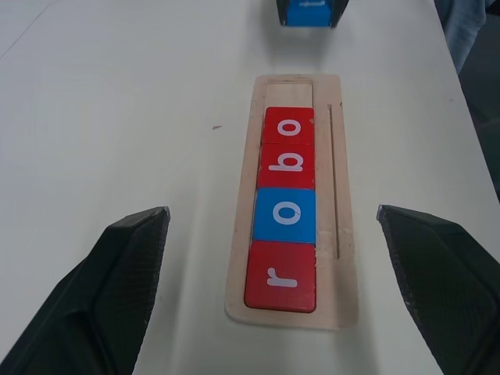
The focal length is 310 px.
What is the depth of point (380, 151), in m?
0.19
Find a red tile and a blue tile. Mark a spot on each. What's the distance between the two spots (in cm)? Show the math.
Red tile: pixel (282, 269), depth: about 14.3 cm
Blue tile: pixel (285, 211), depth: about 15.9 cm
Offset in the image plane: about 2.6 cm
Depth offset = 15.9 - 14.3 = 1.6 cm
Distance = sqrt(offset in the image plane^2 + depth offset^2) = sqrt(2.6^2 + 1.6^2) = 3.1 cm
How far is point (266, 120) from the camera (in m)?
0.20
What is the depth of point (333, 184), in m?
0.17
